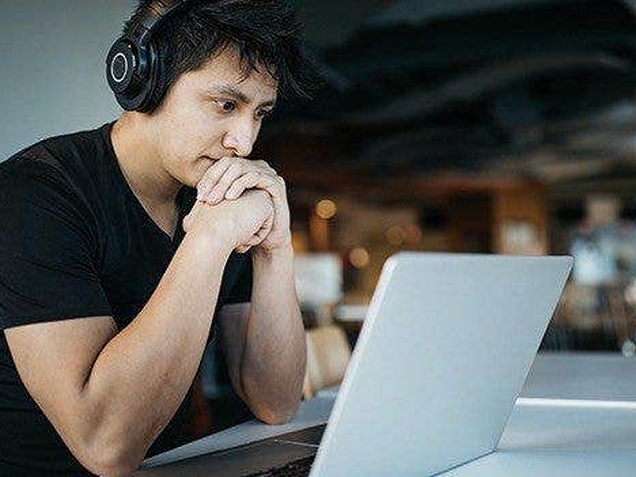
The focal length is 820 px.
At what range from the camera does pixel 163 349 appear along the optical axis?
3.59 ft

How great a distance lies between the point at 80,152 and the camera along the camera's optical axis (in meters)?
1.36

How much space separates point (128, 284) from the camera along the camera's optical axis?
1362mm

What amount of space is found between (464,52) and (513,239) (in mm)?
10355

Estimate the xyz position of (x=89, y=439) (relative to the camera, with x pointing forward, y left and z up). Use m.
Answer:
(1.07, 0.29, -0.26)

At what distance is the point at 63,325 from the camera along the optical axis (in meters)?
1.11

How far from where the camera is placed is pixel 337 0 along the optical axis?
5581 mm

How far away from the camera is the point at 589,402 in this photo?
1.56 metres

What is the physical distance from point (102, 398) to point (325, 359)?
1251 mm

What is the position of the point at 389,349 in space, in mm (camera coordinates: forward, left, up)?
(815, -71, -111)

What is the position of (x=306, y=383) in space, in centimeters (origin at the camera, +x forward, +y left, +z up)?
(202, 3, -36)

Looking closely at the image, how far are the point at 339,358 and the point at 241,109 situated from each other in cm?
116

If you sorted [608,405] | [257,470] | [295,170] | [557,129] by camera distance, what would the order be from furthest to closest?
[295,170] → [557,129] → [608,405] → [257,470]

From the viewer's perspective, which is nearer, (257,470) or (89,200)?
(257,470)

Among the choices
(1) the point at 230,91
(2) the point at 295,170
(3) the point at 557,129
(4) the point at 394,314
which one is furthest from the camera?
(2) the point at 295,170

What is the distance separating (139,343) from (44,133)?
6.82 feet

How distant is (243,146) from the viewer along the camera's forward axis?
134 cm

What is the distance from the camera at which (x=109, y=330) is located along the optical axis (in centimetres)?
115

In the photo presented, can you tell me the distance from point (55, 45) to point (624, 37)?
4.76 metres

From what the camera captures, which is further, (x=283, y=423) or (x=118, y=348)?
(x=283, y=423)

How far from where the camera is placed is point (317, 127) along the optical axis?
33.8 feet

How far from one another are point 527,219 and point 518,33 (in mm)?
10642

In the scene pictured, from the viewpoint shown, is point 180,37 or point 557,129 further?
point 557,129
